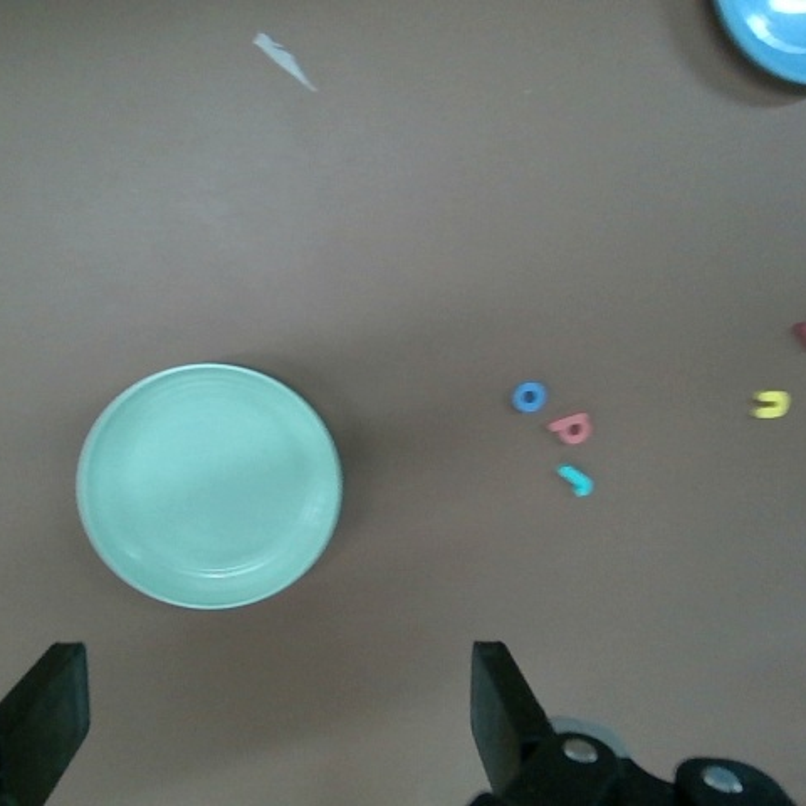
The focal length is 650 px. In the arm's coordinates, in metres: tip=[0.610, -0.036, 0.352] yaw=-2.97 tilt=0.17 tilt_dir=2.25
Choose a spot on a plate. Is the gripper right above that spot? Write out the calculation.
Plate: at (210, 482)
Spot straight below the gripper: (270, 388)
Error right in the picture ≈ -0.051 m
Error up in the picture ≈ -0.077 m
Picture right, in the arm's axes = (cos(yaw), sin(yaw)) = (cos(-2.97), sin(-2.97)) = (-0.985, -0.171)
Picture up, in the arm's axes = (-sin(yaw), cos(yaw)) = (0.171, -0.985)
Move = error right * picture right + error up * picture up = -0.051 * (-0.985, -0.171) + (-0.077) * (0.171, -0.985) = (0.037, 0.085) m
Target = tip + move = (0.610, -0.036) + (0.037, 0.085) = (0.647, 0.049) m
Distance to move = sqrt(0.037^2 + 0.085^2) = 0.093 m
Lined up (within 0.02 m)? 0.093 >= 0.02, so no
